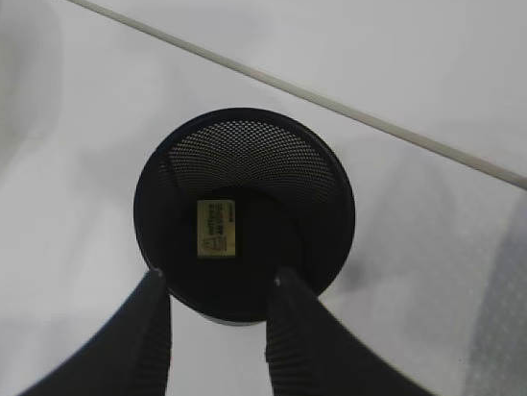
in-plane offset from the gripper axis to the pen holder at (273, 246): right: 0.034 m / down: 0.070 m
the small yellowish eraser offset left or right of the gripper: right: 0.002 m
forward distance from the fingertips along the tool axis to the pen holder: 0.130 m
